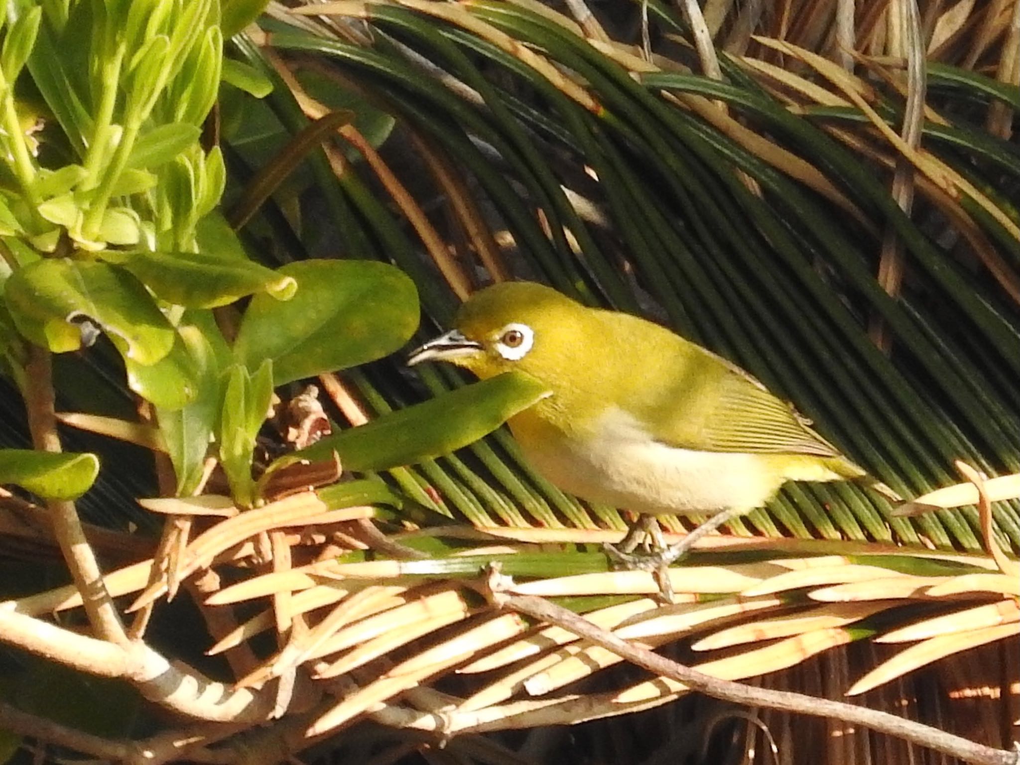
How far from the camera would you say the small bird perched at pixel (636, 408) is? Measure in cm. 39.4 centimeters
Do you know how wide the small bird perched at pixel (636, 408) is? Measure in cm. 4.1 centimeters
